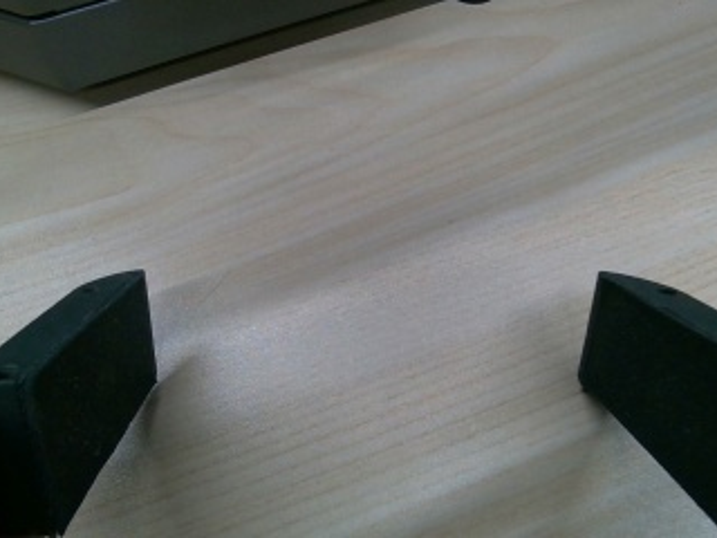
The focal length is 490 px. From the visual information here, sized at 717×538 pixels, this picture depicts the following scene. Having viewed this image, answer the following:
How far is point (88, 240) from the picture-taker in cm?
16.0

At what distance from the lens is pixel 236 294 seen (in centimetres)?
15.1

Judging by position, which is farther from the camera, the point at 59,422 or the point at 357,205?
the point at 357,205

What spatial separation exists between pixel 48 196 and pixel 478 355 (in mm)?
159

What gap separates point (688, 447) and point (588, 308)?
0.251 feet

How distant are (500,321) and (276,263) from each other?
72 mm

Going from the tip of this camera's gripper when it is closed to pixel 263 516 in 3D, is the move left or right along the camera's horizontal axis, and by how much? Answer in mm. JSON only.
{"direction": "left", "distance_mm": 25}

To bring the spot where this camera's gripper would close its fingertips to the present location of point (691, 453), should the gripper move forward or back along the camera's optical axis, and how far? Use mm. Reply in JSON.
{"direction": "back", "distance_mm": 35}

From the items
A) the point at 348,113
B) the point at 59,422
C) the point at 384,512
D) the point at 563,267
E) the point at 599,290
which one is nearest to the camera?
the point at 59,422

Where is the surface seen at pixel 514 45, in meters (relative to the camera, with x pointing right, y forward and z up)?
(0.068, 0.218, 0.098)

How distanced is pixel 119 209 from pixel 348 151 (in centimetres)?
8.6

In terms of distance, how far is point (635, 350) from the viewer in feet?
0.297

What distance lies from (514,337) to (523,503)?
0.045m

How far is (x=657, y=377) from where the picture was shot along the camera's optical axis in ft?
0.280

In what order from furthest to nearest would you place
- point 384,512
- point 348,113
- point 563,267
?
point 348,113, point 563,267, point 384,512

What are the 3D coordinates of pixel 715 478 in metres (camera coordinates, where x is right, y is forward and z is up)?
(0.052, 0.075, -0.031)

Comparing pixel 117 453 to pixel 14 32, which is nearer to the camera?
pixel 117 453

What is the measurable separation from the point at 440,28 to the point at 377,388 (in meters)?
0.171

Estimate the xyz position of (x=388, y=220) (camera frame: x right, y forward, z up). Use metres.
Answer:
(0.010, 0.167, 0.016)

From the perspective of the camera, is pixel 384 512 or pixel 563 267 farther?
pixel 563 267

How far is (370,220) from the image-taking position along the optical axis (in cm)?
16.7

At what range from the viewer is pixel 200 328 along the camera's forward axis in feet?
0.474

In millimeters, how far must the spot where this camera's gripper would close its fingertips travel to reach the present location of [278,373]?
41

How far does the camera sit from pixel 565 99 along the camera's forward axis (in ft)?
0.659

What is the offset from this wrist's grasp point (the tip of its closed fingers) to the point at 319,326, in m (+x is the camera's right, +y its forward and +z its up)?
(-0.013, 0.032, -0.010)

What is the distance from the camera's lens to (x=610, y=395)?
0.099m

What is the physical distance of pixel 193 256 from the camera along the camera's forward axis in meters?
0.158
